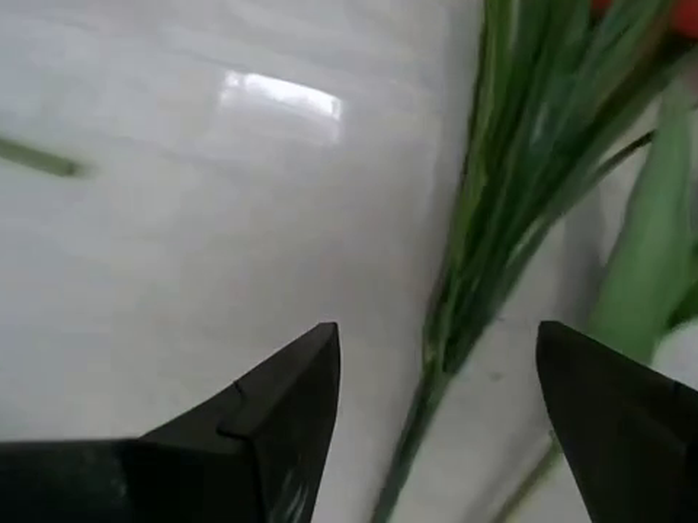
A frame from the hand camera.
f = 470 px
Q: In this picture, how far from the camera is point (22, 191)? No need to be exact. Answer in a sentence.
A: In camera coordinates, point (22, 191) has a depth of 13 centimetres.
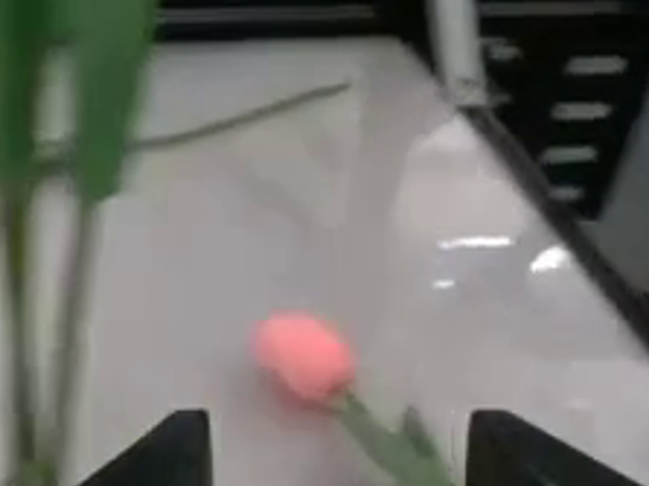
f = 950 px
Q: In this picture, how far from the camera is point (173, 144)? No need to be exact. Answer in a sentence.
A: In camera coordinates, point (173, 144) has a depth of 58 centimetres.
